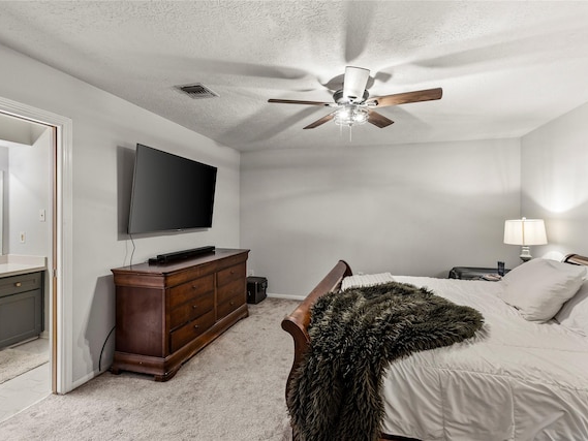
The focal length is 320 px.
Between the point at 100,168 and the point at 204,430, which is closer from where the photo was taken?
the point at 204,430

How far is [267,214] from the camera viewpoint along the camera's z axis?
213 inches

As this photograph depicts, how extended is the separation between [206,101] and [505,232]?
11.6 feet

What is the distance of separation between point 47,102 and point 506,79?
3495 millimetres

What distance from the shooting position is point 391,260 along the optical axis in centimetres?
492

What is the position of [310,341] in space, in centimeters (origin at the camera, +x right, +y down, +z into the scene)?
(9, 65, 173)

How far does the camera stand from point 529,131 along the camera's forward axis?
4.18m

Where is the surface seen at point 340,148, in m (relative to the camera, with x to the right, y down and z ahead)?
(0.73, -1.14, 5.11)

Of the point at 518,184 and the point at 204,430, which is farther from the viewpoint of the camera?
the point at 518,184

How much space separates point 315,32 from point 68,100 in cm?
199

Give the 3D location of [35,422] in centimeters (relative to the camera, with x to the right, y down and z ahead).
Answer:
(-171, 134, 210)

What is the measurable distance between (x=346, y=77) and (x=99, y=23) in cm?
152

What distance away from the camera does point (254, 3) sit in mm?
1646

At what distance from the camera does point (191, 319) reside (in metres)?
3.10

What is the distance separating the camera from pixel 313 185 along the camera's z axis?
5216 mm

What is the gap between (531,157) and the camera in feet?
13.6

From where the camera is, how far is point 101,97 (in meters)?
2.79

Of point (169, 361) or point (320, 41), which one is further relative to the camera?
point (169, 361)

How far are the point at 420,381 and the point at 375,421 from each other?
0.28m

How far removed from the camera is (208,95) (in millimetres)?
2908

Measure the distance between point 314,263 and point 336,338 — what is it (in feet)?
11.5

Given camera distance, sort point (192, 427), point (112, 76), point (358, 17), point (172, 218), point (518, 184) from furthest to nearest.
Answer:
1. point (518, 184)
2. point (172, 218)
3. point (112, 76)
4. point (192, 427)
5. point (358, 17)

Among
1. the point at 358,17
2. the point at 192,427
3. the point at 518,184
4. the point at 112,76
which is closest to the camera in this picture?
the point at 358,17
